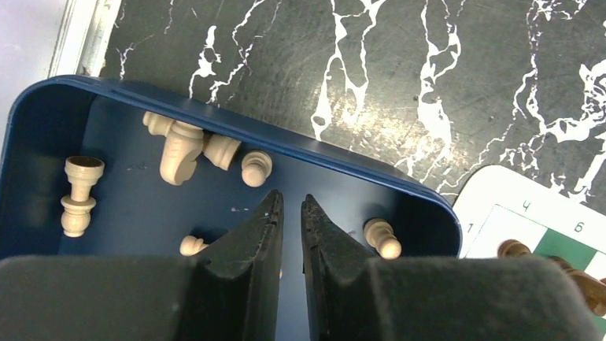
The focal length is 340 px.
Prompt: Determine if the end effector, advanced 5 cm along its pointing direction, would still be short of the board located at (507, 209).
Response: no

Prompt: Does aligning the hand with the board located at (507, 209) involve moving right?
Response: yes

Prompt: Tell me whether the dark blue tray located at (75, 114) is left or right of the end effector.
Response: left

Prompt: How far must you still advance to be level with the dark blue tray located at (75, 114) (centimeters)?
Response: 3.9 cm

